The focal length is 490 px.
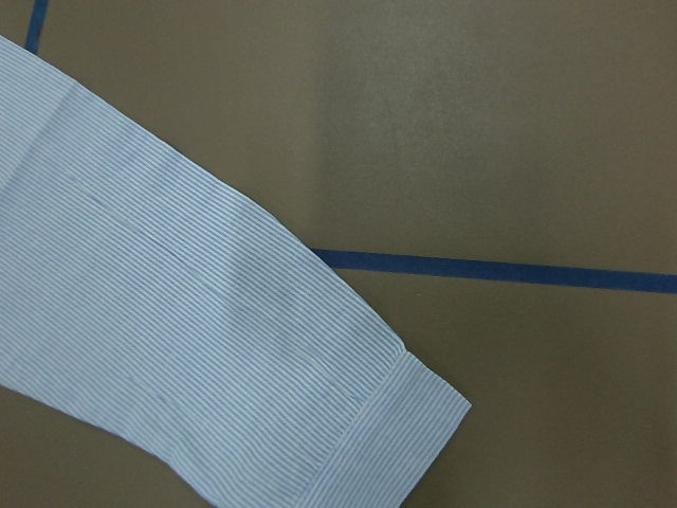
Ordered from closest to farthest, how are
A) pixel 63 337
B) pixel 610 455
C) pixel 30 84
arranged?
1. pixel 610 455
2. pixel 63 337
3. pixel 30 84

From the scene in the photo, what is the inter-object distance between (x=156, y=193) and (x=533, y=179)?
216 mm

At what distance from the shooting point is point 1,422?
27.2 cm

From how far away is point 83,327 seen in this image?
0.278m

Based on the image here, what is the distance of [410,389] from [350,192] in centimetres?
11.3

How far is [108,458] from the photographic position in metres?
0.264

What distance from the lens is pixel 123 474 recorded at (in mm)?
261

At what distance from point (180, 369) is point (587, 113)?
0.267 meters

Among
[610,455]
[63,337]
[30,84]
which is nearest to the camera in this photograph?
[610,455]

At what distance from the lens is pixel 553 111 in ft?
0.903

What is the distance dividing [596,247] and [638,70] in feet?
0.348

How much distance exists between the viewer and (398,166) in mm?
278

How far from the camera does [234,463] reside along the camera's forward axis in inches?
10.00

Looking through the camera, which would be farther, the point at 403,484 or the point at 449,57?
the point at 449,57

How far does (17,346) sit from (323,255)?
0.183m

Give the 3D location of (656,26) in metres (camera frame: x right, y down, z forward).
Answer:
(0.182, -0.129, 0.279)

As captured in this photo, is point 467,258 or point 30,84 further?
point 30,84

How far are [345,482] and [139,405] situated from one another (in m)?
0.118

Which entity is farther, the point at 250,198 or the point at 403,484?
the point at 250,198

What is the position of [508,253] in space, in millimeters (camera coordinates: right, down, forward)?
(91, 1, 264)

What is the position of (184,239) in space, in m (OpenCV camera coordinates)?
(-0.089, -0.007, 0.281)

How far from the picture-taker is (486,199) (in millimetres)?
270

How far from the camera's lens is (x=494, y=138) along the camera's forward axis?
0.276m
